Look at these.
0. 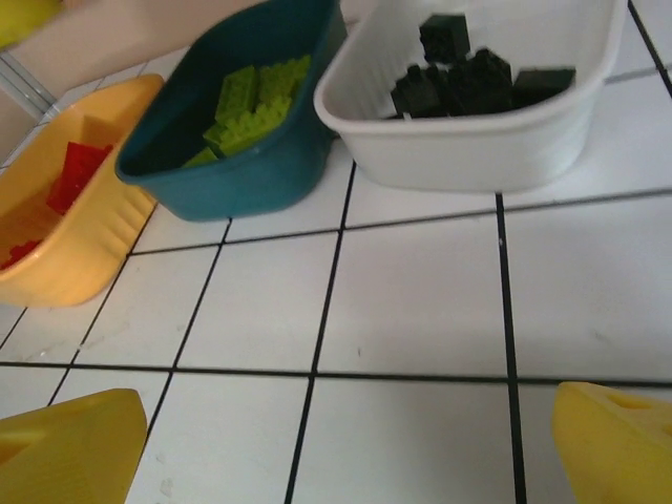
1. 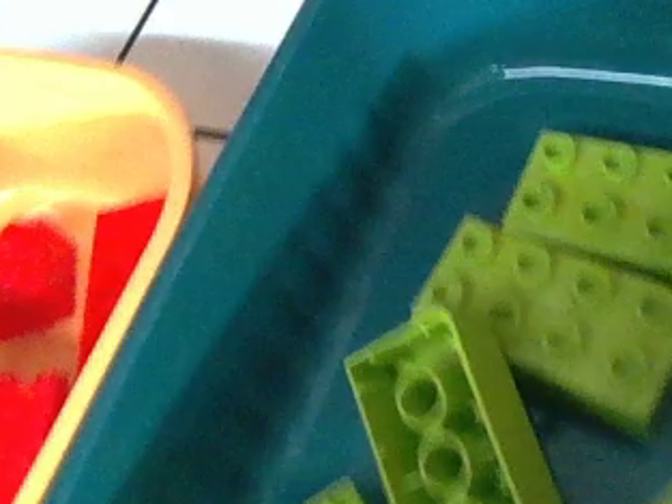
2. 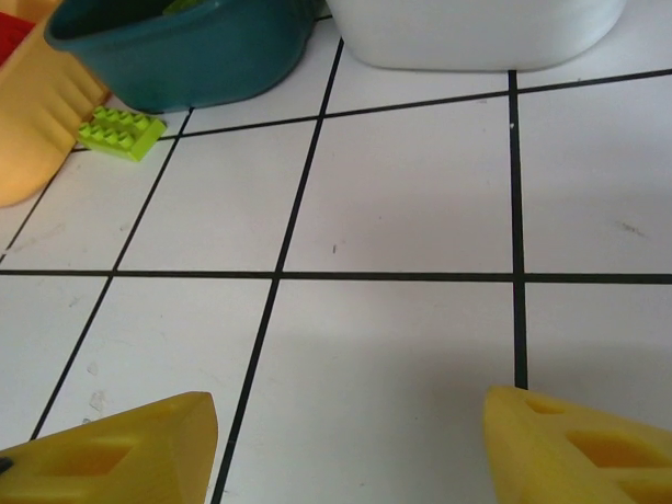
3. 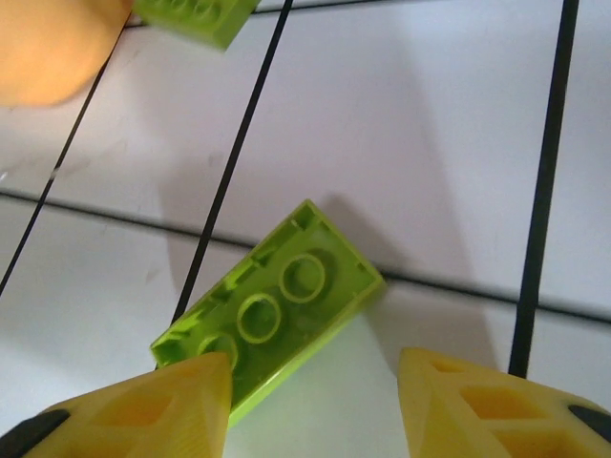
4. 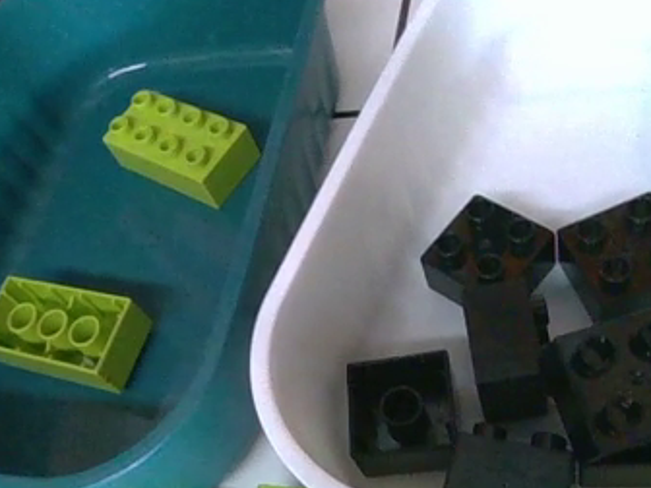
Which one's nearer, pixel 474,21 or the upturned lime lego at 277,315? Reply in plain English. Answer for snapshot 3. Out of pixel 474,21 and the upturned lime lego at 277,315, closest to the camera is the upturned lime lego at 277,315.
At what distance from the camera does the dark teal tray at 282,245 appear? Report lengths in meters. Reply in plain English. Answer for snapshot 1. The dark teal tray at 282,245 appears at a camera distance of 0.224 m.
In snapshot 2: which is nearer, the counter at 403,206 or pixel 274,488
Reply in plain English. Of the counter at 403,206 and pixel 274,488, nearest the camera position is pixel 274,488.
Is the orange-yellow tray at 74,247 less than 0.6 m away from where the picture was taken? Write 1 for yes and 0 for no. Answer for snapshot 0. 1
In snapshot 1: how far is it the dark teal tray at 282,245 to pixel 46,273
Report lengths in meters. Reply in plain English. Measured in 3D, the distance from the dark teal tray at 282,245 to pixel 46,273 is 0.096 m.
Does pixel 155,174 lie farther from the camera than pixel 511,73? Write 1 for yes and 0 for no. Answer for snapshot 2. 1
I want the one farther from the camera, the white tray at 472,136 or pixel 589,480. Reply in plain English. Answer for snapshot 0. Measured from the camera, the farther of the white tray at 472,136 and pixel 589,480 is the white tray at 472,136.
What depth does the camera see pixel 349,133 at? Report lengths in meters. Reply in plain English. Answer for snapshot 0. Along the camera's viewing axis, pixel 349,133 is 0.235 m out.
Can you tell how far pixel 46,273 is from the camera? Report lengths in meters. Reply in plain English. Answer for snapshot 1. Relative to the camera, pixel 46,273 sits at a depth of 0.276 m.
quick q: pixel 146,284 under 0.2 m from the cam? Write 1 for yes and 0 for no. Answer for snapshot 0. 0
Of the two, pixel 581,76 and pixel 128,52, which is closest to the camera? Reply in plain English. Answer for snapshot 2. The nearer to the camera, of pixel 581,76 and pixel 128,52, is pixel 581,76.
